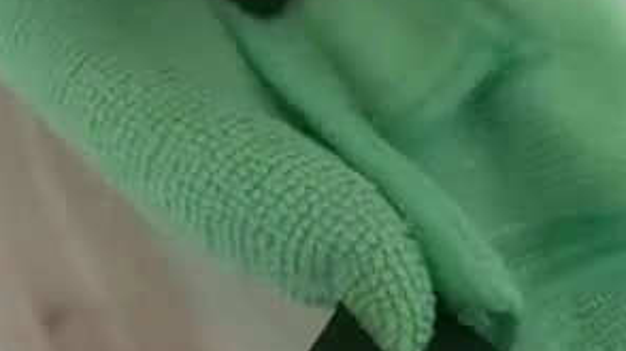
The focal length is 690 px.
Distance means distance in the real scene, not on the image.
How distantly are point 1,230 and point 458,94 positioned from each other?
0.10 metres

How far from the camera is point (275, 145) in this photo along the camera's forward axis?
108 mm

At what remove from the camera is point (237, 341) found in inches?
5.55

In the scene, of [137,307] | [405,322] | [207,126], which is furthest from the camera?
[137,307]

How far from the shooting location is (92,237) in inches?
5.62

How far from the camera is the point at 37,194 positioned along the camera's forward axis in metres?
0.14

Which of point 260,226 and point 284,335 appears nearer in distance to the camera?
point 260,226

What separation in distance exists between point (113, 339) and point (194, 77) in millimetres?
57

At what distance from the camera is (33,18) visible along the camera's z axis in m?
0.12

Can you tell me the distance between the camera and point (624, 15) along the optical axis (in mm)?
131

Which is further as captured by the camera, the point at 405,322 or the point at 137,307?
the point at 137,307

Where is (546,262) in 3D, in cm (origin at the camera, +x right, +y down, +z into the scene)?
(4.3, 1.6, 12.7)

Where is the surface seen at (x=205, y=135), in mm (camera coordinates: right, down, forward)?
(-17, -6, 111)

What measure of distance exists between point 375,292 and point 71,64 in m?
0.07

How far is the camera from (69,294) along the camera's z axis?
141 millimetres

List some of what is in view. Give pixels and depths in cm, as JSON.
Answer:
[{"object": "towel", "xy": [348, 113], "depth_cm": 12.6}]

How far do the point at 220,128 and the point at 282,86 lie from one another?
0.02 m

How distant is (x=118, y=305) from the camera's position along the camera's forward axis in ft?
0.46
